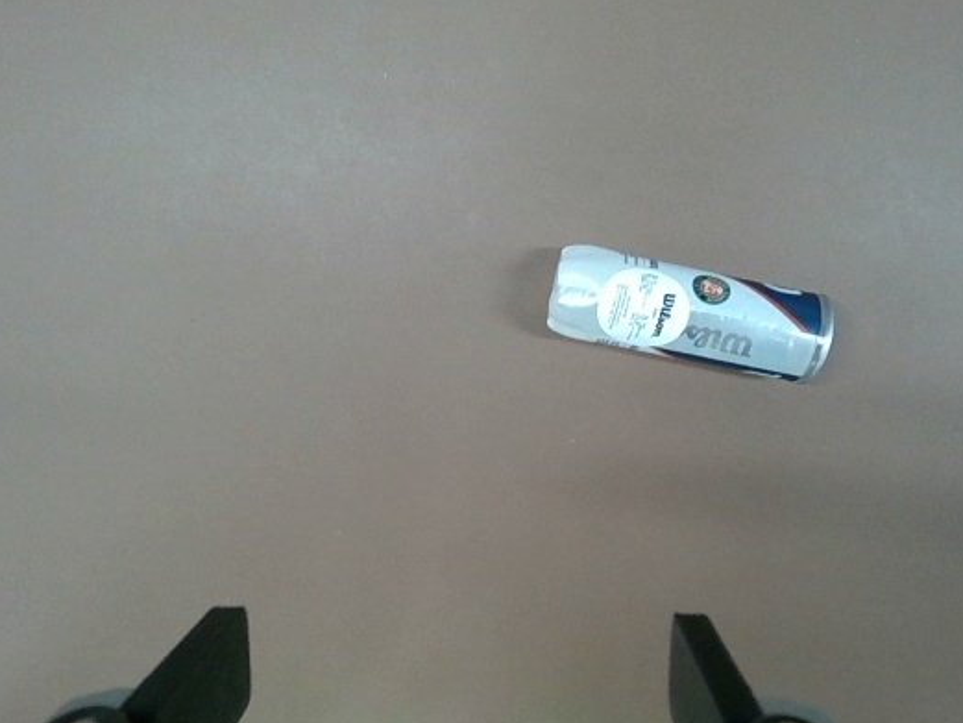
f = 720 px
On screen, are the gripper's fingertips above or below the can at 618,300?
below
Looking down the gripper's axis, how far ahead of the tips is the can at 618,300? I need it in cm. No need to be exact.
39 centimetres
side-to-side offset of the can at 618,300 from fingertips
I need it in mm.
right by 94 millimetres
